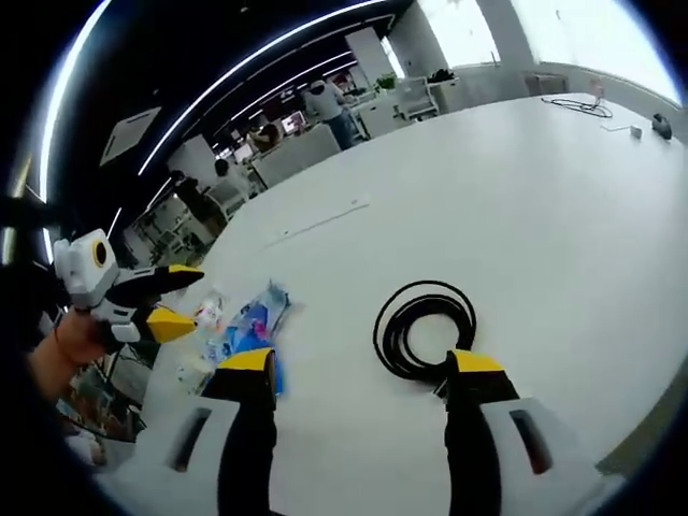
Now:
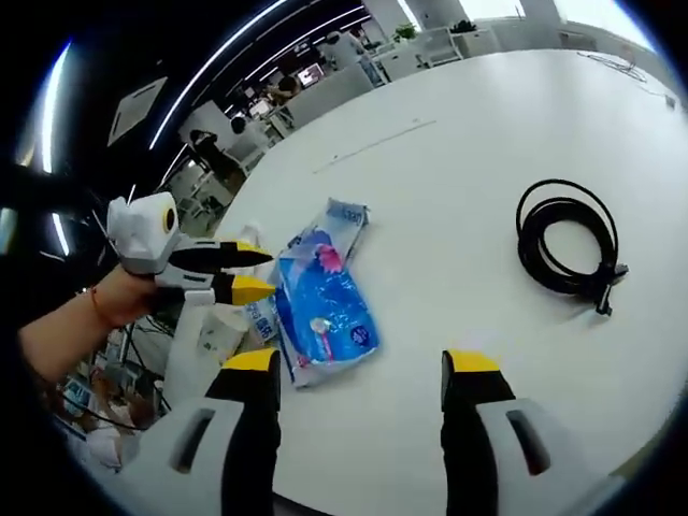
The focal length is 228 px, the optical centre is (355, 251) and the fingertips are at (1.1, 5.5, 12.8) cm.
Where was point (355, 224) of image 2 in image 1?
[281, 303]
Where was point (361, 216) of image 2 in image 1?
[284, 299]
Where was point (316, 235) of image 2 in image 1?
[257, 308]
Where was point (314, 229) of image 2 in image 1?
[258, 302]
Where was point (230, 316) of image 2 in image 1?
[197, 359]
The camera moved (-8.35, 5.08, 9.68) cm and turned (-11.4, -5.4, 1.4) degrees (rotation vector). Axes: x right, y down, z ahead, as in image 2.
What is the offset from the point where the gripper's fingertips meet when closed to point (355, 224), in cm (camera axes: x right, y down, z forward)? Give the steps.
Same point in image 1: (281, 303)
Lens distortion: too large to triangulate
Depth ≈ 27.3 cm
Right of the camera = (x - centre x) × depth / focal length = (355 - 355) × 27.3 / 228 = 0.0 cm
Down from the camera = (y - centre y) × depth / focal length = (224 - 251) × 27.3 / 228 = -3.2 cm
From the fingertips = (right, down, depth) - fingertips = (0.0, -3.2, 27.3) - (1.1, 5.5, 12.8) = (-1.1, -8.7, 14.5) cm
Would the fingertips close on that exact spot? no
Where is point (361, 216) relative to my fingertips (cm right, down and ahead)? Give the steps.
Same point in image 1: (284, 299)
Lens distortion: too large to triangulate
Depth ≈ 26.4 cm
Right of the camera = (x - centre x) × depth / focal length = (361 - 355) × 26.4 / 228 = 0.7 cm
Down from the camera = (y - centre y) × depth / focal length = (216 - 251) × 26.4 / 228 = -4.1 cm
From the fingertips = (right, down, depth) - fingertips = (0.7, -4.1, 26.4) - (1.1, 5.5, 12.8) = (-0.4, -9.6, 13.6) cm
Would the fingertips close on that exact spot? no
